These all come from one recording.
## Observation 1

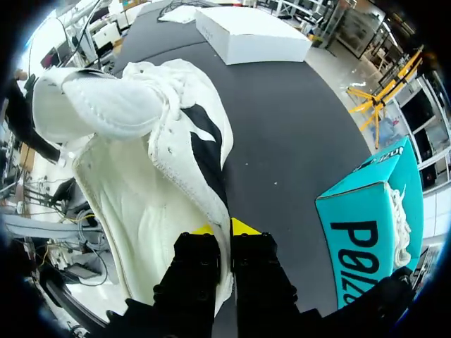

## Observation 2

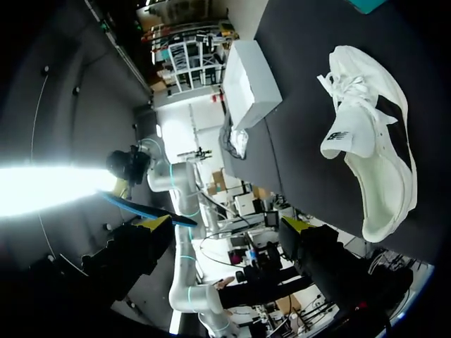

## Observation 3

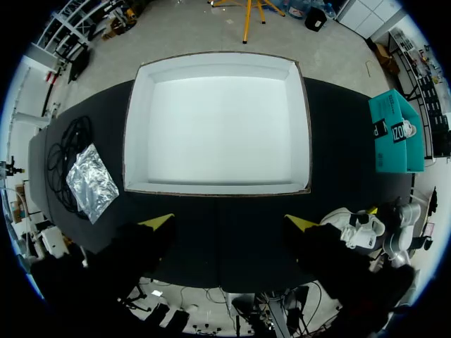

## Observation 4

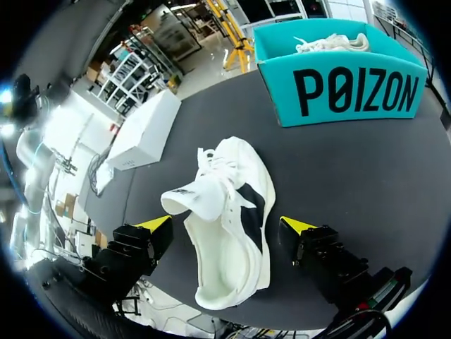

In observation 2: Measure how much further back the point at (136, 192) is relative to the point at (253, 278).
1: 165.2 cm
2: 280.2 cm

1

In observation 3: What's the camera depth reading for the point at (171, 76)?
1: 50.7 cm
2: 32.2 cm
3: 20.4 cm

2

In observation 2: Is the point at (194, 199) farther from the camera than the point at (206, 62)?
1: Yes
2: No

2

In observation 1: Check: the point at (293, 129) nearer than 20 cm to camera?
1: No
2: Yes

1

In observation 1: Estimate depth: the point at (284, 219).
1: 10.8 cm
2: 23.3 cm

2

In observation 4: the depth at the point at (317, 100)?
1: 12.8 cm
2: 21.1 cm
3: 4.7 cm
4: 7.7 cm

2

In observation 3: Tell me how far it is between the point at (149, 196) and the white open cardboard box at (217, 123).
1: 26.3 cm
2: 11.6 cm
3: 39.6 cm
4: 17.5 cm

1

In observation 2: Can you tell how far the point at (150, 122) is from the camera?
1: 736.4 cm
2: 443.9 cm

2

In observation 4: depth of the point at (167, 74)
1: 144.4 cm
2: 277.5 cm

2

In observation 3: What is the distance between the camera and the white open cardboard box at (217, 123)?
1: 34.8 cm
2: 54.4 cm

1

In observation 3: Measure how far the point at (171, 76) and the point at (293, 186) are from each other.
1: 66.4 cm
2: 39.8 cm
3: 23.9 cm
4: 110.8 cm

2

